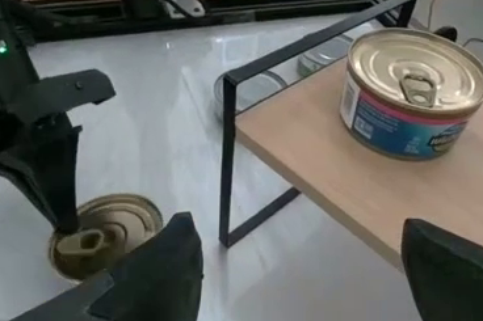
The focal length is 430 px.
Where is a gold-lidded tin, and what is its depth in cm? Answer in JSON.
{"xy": [416, 79], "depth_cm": 25.5}
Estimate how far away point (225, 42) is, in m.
0.63
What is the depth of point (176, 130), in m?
0.49
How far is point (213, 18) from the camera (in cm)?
65.5
